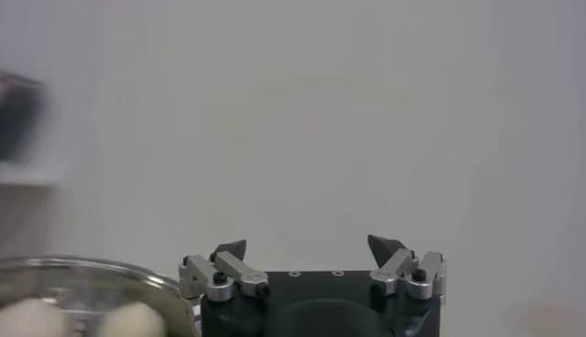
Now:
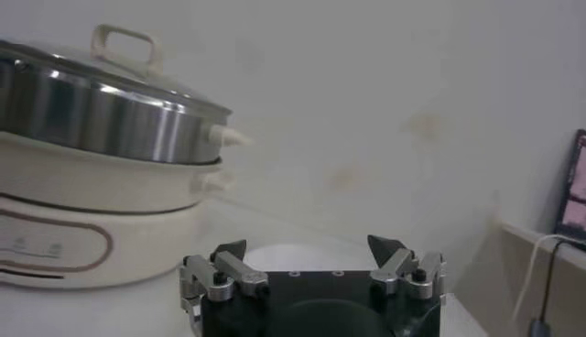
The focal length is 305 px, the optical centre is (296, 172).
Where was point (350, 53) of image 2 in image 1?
[414, 208]
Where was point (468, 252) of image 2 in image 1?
out of view
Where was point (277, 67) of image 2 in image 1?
[322, 222]
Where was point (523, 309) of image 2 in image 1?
out of view
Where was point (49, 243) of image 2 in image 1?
out of view
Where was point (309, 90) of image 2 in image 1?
[360, 252]
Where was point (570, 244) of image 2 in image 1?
out of view
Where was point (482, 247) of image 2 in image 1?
out of view
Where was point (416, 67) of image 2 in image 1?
[515, 229]
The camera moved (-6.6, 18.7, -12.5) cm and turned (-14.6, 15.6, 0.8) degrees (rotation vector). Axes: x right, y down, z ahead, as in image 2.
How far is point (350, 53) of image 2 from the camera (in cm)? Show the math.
Match in image 1: (414, 208)
Lens distortion: small
With the camera's turn undone = (414, 208) rotated by (14.6, -15.6, -0.8) degrees = (325, 129)
Shift in y = 129 − 53 = 76 px
Pixels from centre = 129 − 172 = -43 px
Depth = (focal length × move down − pixels from centre × move ahead) ÷ shift = (305 × 18.7 − (-43) × (-12.5)) ÷ 76 = (5703.5 − 537.5) ÷ 76 = 5166 ÷ 76 = 68.0 cm
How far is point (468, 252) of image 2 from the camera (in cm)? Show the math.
Match in image 1: out of view, so can't triangulate
Depth by eye ≈ 72.5 cm
